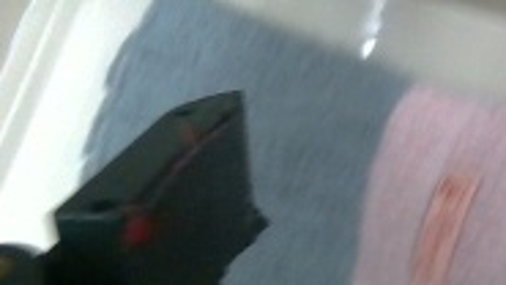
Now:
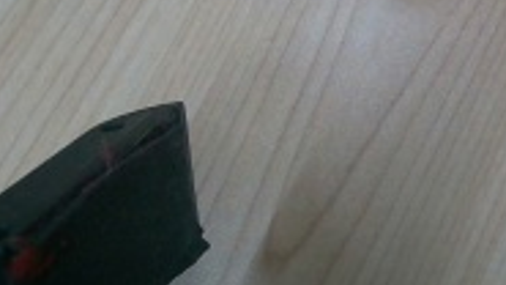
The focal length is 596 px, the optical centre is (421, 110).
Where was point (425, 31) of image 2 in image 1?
out of view
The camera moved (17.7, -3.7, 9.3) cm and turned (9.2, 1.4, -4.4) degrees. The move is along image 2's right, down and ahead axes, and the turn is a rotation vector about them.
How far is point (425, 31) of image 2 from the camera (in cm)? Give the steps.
Match in image 1: out of view, so can't triangulate
Depth by eye: about 12.0 cm
